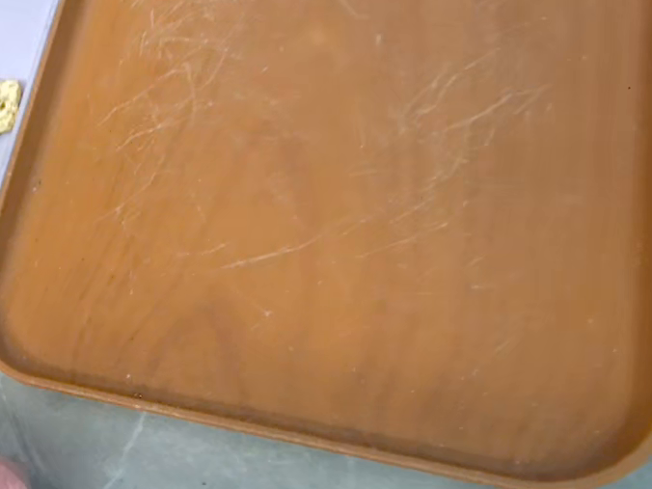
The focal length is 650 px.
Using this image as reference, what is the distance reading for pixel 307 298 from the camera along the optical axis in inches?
9.41

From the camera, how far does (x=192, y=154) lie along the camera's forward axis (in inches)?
10.35

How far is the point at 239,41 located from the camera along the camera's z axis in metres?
0.286

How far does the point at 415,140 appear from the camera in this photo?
267 millimetres

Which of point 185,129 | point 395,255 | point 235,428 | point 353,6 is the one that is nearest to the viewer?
point 235,428

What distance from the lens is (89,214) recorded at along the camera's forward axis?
250 millimetres

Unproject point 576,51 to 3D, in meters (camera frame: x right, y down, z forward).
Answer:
(0.077, -0.059, 0.283)

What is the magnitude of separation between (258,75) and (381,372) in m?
0.122

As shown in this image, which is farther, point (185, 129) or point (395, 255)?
point (185, 129)

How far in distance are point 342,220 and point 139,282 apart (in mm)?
75

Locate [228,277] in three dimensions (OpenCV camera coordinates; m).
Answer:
(-0.035, 0.011, 0.241)

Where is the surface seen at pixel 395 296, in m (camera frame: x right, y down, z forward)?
(0.020, 0.017, 0.241)

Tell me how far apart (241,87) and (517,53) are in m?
0.095

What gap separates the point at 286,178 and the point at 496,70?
0.079 m

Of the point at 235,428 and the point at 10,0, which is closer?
the point at 235,428

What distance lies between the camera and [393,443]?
220 millimetres

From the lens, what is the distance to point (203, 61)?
0.282 meters

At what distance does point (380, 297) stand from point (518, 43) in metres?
0.103

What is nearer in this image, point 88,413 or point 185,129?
point 88,413

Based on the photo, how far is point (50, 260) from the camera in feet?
0.790

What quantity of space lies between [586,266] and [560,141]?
0.142 ft

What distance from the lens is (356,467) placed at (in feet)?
0.720

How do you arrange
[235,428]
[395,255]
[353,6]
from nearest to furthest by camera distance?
[235,428] < [395,255] < [353,6]
